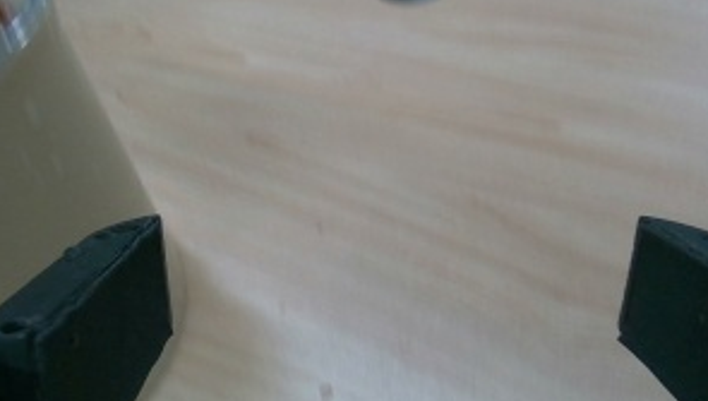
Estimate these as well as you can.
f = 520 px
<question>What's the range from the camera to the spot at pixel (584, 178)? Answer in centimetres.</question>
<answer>I'd say 23.1 cm.</answer>
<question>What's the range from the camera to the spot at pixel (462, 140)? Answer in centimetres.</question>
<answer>I'd say 25.1 cm.</answer>
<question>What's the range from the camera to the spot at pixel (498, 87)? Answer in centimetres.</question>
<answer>I'd say 27.1 cm.</answer>
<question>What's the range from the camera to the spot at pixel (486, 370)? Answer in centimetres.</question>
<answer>I'd say 18.4 cm.</answer>
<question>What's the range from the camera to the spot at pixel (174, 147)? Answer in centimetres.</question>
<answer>I'd say 26.5 cm.</answer>
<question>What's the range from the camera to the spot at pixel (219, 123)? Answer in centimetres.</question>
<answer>I'd say 27.3 cm.</answer>
